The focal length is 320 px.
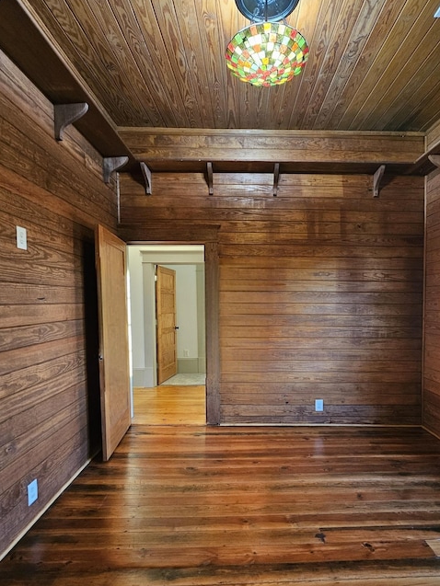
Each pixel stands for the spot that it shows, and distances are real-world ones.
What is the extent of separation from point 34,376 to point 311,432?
2.40 m

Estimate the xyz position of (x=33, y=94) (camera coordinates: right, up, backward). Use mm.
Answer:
(-1082, 1158, -2125)

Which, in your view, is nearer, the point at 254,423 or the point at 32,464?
the point at 32,464

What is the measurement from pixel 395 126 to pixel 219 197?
68.7 inches

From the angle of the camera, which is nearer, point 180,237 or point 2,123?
point 2,123

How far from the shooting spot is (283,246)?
3289 millimetres

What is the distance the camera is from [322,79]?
92.2 inches

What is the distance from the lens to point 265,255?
3.31 meters

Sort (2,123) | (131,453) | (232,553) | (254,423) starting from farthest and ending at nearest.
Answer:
(254,423)
(131,453)
(2,123)
(232,553)

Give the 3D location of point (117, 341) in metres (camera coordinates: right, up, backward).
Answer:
(-0.90, -0.45, -2.96)

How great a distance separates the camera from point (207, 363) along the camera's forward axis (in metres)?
3.31

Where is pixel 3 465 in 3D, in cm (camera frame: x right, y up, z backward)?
(-109, -89, -170)

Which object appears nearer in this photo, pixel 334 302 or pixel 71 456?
pixel 71 456

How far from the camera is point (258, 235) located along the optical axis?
131 inches

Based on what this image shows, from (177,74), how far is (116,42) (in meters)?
0.41

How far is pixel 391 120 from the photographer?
2841 mm

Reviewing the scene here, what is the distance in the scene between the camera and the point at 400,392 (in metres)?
3.13

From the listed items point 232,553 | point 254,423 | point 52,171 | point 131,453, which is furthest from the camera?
point 254,423

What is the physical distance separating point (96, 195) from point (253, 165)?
4.70 ft

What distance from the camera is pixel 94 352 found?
2862mm

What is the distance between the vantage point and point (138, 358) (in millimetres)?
4883

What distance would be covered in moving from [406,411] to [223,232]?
2640 millimetres

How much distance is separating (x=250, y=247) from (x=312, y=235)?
2.10ft
